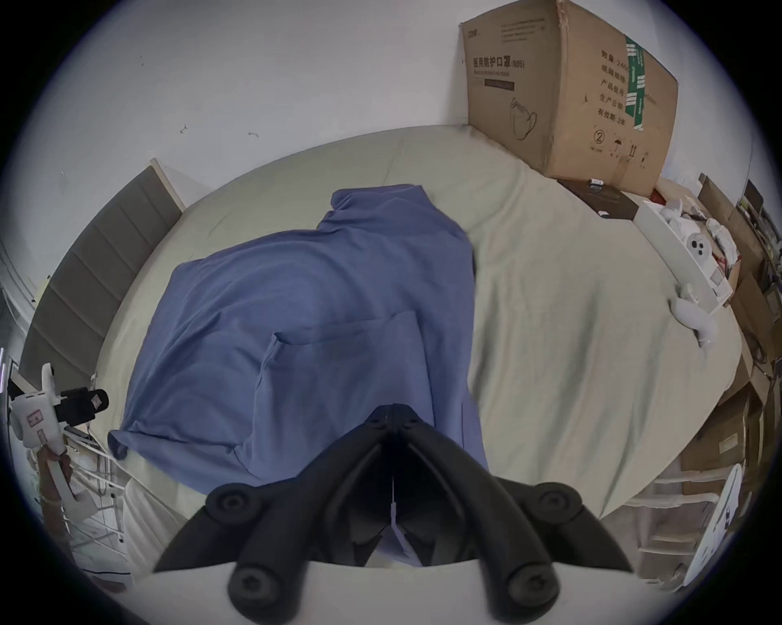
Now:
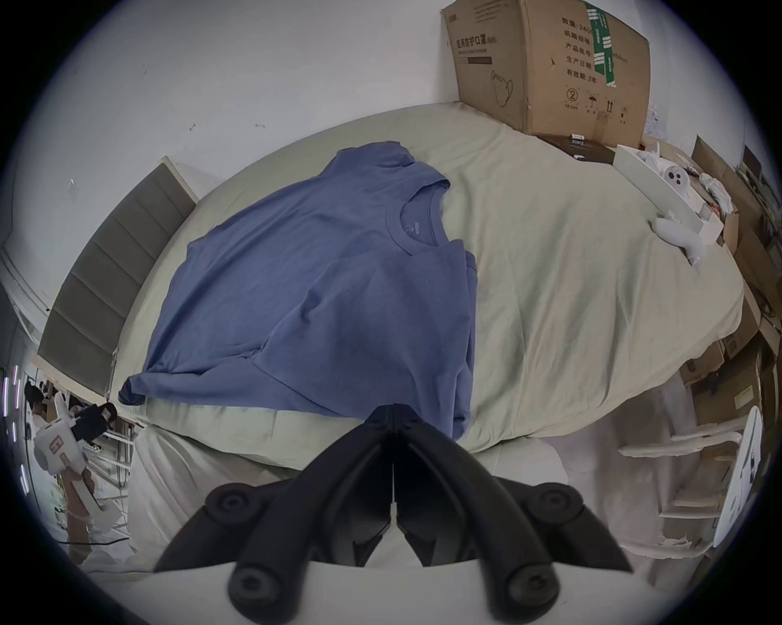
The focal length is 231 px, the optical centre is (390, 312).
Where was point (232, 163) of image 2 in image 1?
[222, 172]
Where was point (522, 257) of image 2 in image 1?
[550, 376]
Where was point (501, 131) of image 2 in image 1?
[520, 171]
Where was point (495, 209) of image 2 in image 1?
[523, 300]
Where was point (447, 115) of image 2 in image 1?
[457, 143]
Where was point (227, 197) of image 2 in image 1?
[212, 216]
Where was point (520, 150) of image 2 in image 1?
[544, 202]
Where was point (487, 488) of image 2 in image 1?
on the gripper
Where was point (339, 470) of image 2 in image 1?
on the gripper
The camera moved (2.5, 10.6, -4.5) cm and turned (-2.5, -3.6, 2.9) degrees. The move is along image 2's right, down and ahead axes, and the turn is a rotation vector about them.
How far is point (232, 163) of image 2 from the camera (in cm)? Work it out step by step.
In image 1: (222, 172)
Lens distortion: too large to triangulate
Estimated depth ≈ 84.5 cm
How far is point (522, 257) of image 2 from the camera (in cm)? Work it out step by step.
In image 1: (550, 376)
Lens distortion: too large to triangulate
Estimated depth ≈ 22.1 cm
